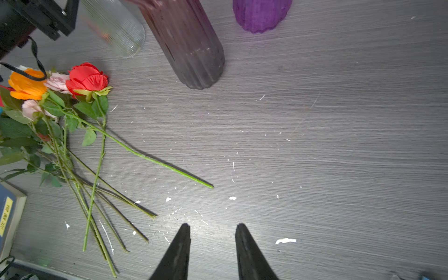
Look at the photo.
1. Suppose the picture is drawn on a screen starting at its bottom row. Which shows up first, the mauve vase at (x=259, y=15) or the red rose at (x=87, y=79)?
The red rose.
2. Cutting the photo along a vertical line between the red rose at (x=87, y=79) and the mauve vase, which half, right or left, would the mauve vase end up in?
Right.
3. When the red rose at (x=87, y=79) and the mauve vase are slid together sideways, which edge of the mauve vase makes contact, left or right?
Left.
